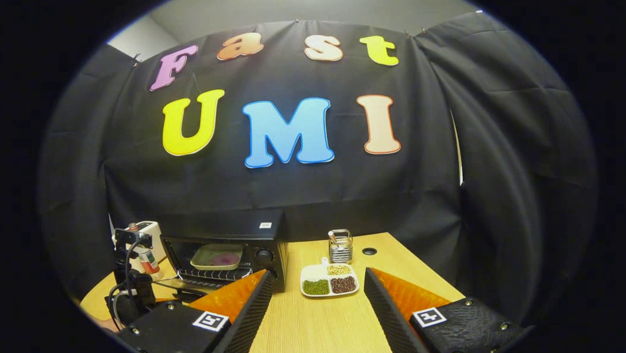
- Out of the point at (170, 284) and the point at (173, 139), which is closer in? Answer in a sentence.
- Between the point at (170, 284) and the point at (173, 139), the one that comes first in depth is the point at (170, 284).
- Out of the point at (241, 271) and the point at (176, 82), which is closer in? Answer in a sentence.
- Between the point at (241, 271) and the point at (176, 82), the one that comes first in depth is the point at (241, 271).
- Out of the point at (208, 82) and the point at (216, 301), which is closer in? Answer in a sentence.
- Between the point at (208, 82) and the point at (216, 301), the one that comes first in depth is the point at (216, 301).
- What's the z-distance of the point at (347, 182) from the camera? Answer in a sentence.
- The z-distance from the camera to the point at (347, 182) is 730 mm.
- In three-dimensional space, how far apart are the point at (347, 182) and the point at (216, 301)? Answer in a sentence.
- The Euclidean distance from the point at (347, 182) to the point at (216, 301) measures 682 mm.
